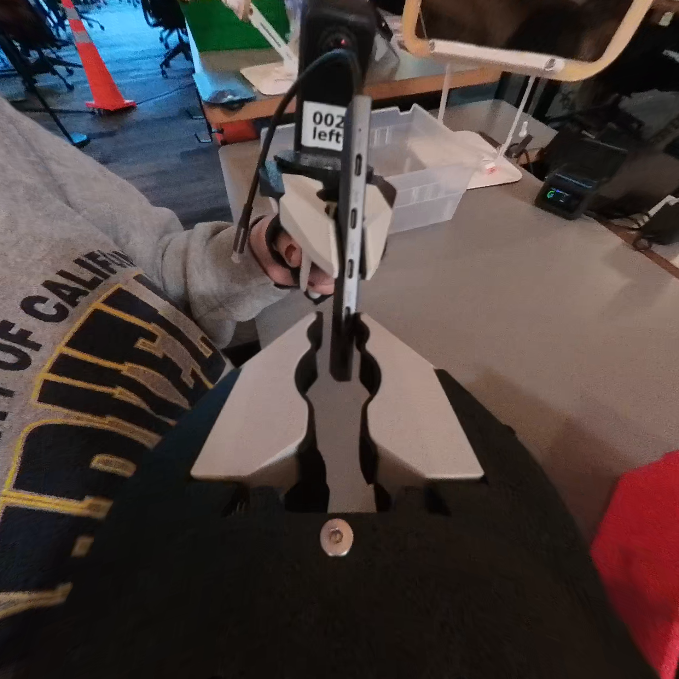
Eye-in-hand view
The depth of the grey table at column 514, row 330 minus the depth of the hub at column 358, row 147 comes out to 24.4 cm.
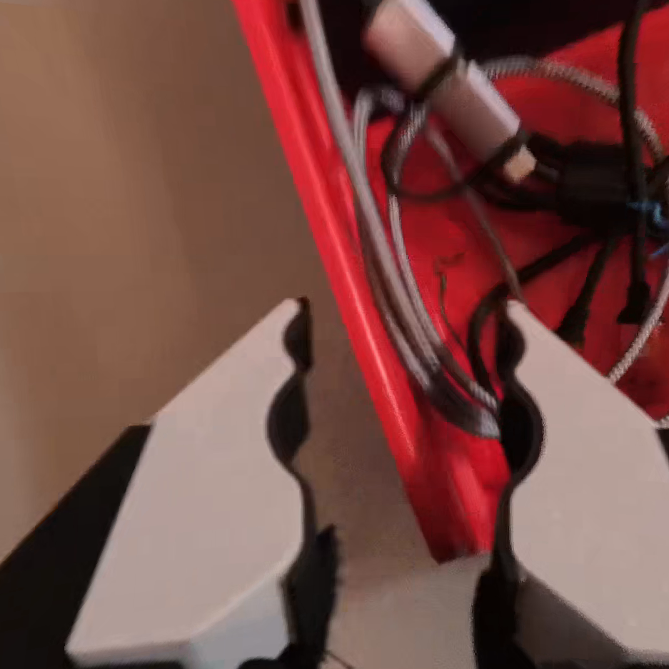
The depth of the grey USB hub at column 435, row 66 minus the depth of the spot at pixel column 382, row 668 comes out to -6.4 cm.
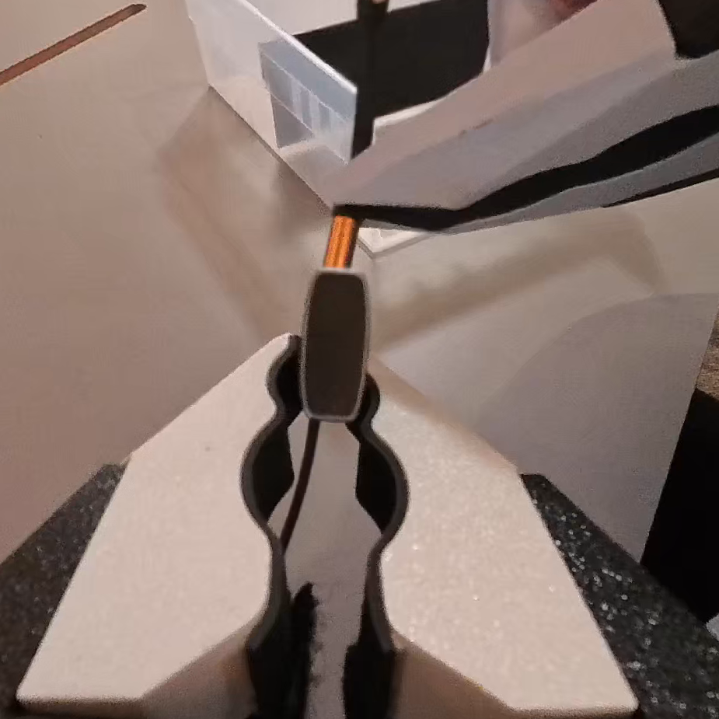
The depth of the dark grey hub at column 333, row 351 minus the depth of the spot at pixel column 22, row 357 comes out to -21.7 cm.
